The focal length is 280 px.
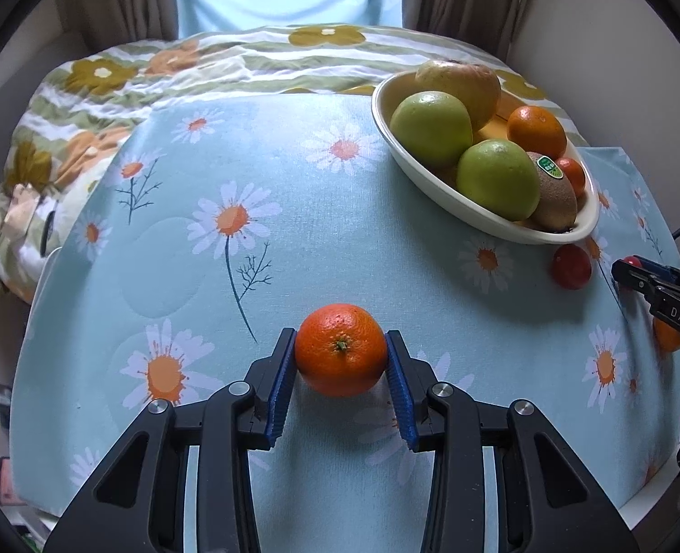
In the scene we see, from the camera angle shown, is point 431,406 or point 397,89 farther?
point 397,89

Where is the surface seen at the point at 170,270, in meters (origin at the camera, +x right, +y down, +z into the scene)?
(-0.103, -0.003, 0.147)

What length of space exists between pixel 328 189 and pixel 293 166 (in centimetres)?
3.4

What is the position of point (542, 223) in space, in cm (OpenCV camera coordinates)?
(13.3, -3.4, 14.6)

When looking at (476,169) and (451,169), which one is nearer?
(476,169)

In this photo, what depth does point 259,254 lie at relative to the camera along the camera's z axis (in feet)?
0.503

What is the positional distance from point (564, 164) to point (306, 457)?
25.8cm

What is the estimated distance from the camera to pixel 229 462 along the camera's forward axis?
49 millimetres

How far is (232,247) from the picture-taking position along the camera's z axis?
155 mm

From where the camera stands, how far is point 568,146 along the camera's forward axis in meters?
0.173

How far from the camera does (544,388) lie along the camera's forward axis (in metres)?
0.122

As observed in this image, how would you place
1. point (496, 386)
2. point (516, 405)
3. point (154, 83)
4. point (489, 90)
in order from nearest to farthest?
point (516, 405)
point (496, 386)
point (489, 90)
point (154, 83)

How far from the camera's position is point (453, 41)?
786 millimetres

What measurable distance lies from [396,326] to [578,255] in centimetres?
13.3

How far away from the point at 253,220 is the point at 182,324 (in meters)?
0.075

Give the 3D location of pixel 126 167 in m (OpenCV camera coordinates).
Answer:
(-0.193, -0.096, 0.182)

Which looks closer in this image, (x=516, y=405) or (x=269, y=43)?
(x=516, y=405)

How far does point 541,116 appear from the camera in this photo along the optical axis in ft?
0.512

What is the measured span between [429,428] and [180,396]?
0.394 ft

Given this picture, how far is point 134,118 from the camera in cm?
53.2

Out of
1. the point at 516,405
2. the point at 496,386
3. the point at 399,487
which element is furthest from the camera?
the point at 496,386

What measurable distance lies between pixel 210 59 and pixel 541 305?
1.030 metres

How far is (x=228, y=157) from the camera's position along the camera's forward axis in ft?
0.613
